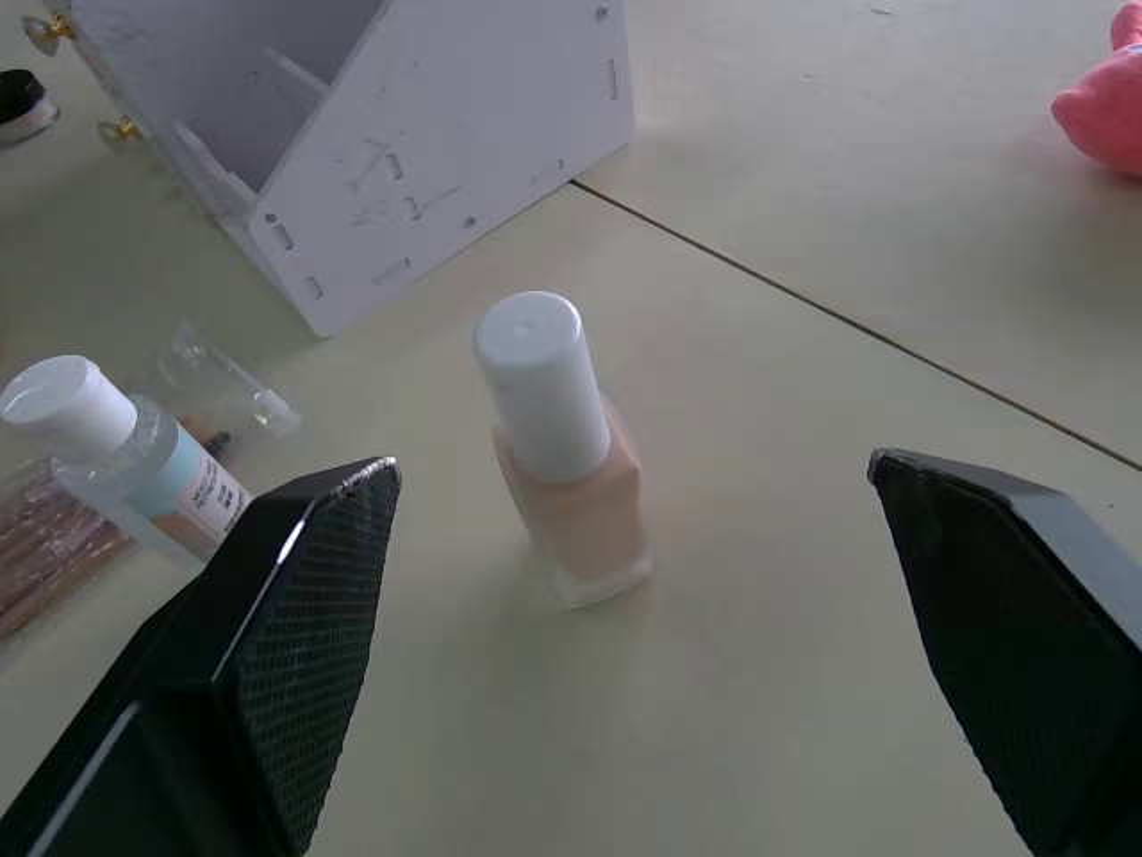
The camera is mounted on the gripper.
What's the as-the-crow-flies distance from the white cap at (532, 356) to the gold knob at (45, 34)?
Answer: ~37.3 centimeters
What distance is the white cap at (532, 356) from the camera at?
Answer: ~14.5 centimeters
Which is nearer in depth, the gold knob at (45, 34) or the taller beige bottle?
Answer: the taller beige bottle
